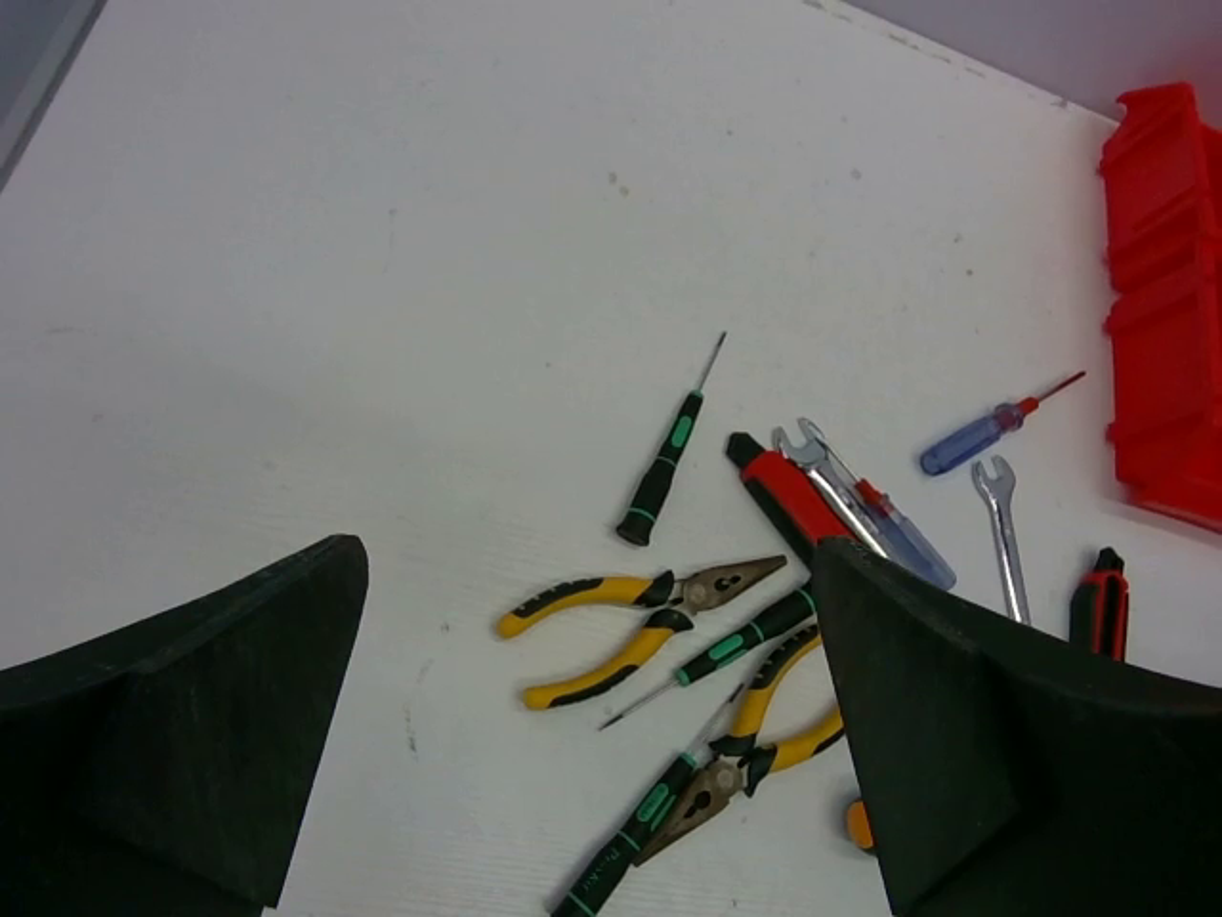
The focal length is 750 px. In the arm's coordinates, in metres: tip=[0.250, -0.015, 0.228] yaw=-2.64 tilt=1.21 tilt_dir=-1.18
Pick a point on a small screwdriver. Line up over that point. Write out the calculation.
Small screwdriver: at (969, 440)
Where the gripper would land: (469, 646)
Error right in the image ≈ 0.304 m
Error up in the image ≈ 0.133 m
Image right, in the arm's axes = (cos(yaw), sin(yaw)) = (cos(-2.64), sin(-2.64)) = (-0.877, -0.481)
Image up, in the arm's axes = (-sin(yaw), cos(yaw)) = (0.481, -0.877)
Move = error right * image right + error up * image up = 0.304 * (-0.877, -0.481) + 0.133 * (0.481, -0.877) = (-0.203, -0.263) m
Goal = tip + move = (0.250, -0.015) + (-0.203, -0.263) = (0.047, -0.278) m
Distance to move = sqrt((-0.203)^2 + (-0.263)^2) = 0.332 m
Lined up before the move (within 0.02 m)? 0.332 >= 0.02, so no
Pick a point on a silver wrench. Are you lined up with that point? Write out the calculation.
Silver wrench: at (995, 491)
Where the gripper would land: (469, 646)
Error right in the image ≈ 0.329 m
Error up in the image ≈ 0.103 m
Image right, in the arm's axes = (cos(yaw), sin(yaw)) = (cos(-2.64), sin(-2.64)) = (-0.877, -0.481)
Image up, in the arm's axes = (-sin(yaw), cos(yaw)) = (0.481, -0.877)
Move = error right * image right + error up * image up = 0.329 * (-0.877, -0.481) + 0.103 * (0.481, -0.877) = (-0.239, -0.249) m
Goal = tip + move = (0.250, -0.015) + (-0.239, -0.249) = (0.011, -0.264) m
Distance to move = sqrt((-0.239)^2 + (-0.249)^2) = 0.345 m
Lined up (within 0.02 m)? 0.345 >= 0.02, so no
